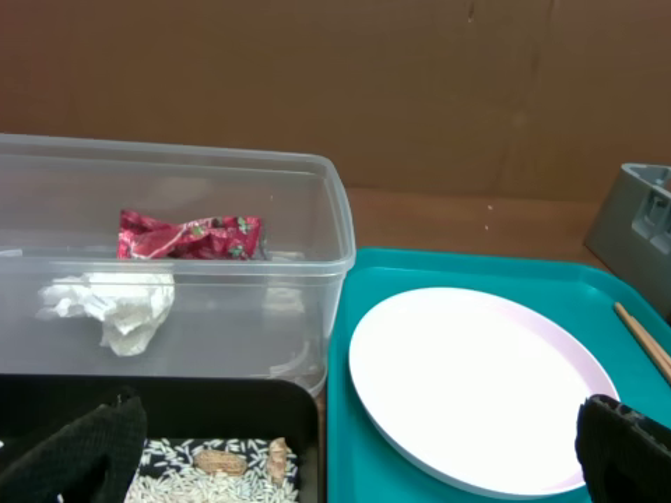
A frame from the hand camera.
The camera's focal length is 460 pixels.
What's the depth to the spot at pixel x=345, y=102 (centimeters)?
56.3 cm
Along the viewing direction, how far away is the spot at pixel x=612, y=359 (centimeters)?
36.2 cm
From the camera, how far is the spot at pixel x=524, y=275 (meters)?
0.457 m
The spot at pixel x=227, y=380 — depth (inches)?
9.9 in
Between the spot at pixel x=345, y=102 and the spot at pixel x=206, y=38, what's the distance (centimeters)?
17.4 cm
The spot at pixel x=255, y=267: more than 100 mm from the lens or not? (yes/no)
yes
